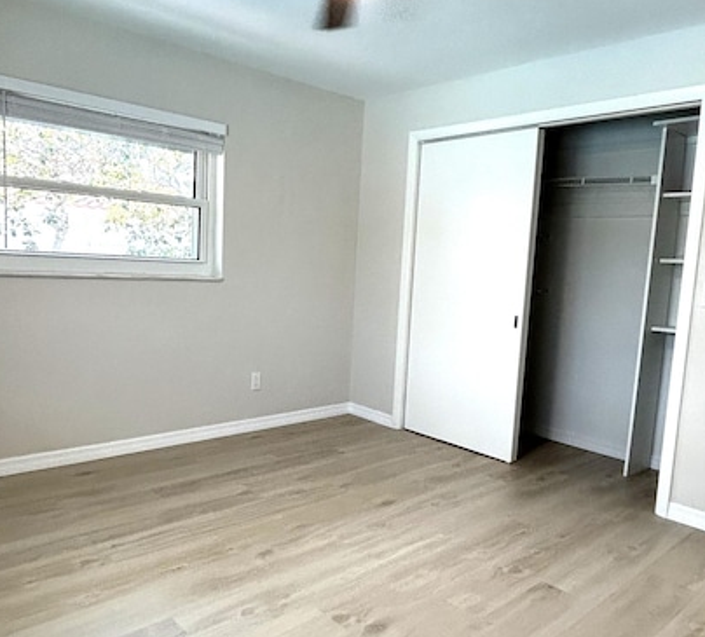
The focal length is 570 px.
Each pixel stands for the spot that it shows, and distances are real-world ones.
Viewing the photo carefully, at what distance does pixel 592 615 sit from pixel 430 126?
2979 mm

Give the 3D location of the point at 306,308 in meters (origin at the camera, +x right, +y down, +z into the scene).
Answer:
(-0.34, -0.09, 4.22)

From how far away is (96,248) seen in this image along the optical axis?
3.27 metres

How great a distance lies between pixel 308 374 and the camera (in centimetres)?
432

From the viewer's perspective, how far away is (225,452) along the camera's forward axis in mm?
3607

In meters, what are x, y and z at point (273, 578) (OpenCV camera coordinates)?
(-0.30, 0.99, 2.29)

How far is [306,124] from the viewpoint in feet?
13.0

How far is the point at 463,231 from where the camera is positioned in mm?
3738

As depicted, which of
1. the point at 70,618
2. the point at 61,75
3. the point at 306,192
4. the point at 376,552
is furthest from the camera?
the point at 306,192

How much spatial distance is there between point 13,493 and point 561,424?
3388mm

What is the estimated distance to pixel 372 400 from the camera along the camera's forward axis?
4.46m

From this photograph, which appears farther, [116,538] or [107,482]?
[107,482]

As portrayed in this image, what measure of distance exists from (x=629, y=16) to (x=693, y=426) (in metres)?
1.99

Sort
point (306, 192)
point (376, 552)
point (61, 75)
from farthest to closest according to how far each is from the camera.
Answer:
1. point (306, 192)
2. point (61, 75)
3. point (376, 552)

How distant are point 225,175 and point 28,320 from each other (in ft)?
4.59

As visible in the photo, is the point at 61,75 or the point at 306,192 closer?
the point at 61,75

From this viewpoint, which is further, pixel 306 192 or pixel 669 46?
pixel 306 192

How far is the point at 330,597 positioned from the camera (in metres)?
2.18

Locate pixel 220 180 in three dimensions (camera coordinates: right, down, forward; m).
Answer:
(-0.84, -0.89, 3.62)

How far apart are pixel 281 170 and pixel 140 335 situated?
1.43 meters

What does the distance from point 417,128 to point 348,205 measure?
0.78 m

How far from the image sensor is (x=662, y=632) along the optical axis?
2033 millimetres

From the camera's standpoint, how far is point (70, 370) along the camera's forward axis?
3235mm
